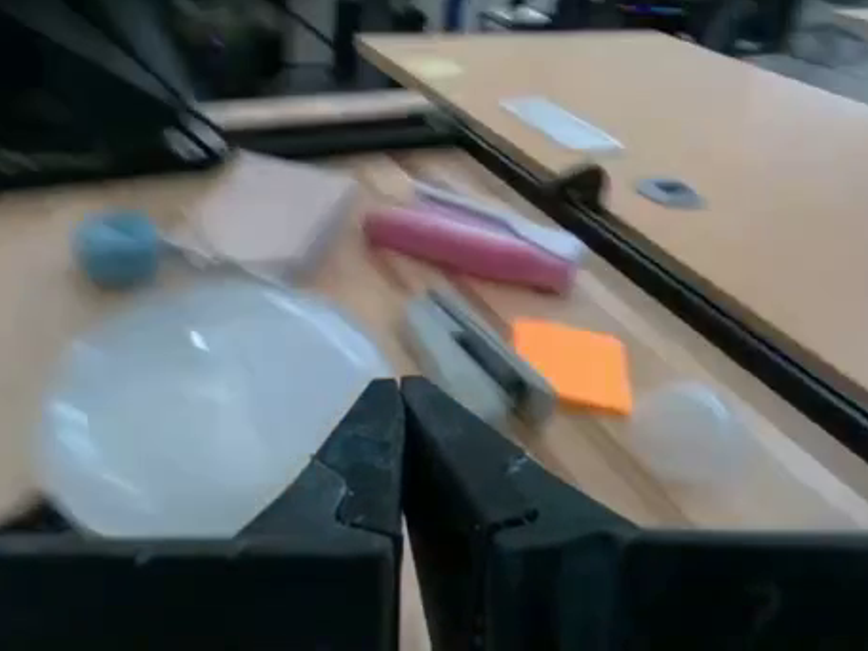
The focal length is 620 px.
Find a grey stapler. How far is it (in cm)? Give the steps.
Pixel: (471, 364)
Edges: (410, 301), (528, 420)
Size in the image = sqrt((528 - 410)**2 + (420 - 301)**2) = 168 px
Physical size ~ 11.0 cm
Depth = focal length * physical size / size in the image = 620 * 11.0 / 168 = 40.6 cm
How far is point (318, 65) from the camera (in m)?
3.15
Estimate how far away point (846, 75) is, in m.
3.08
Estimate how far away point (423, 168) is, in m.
0.66
